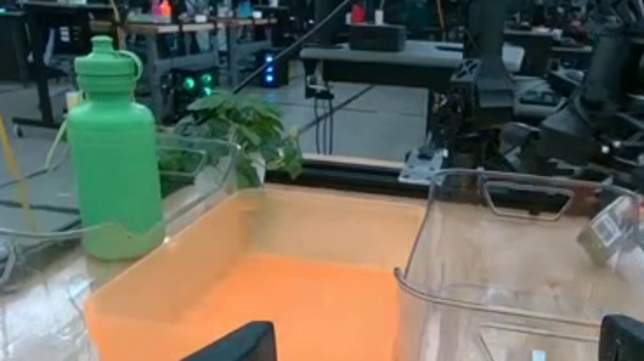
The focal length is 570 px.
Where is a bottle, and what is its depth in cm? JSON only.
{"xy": [109, 126], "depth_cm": 47.8}
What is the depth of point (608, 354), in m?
0.103
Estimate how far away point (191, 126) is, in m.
0.621
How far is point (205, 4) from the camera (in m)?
3.644
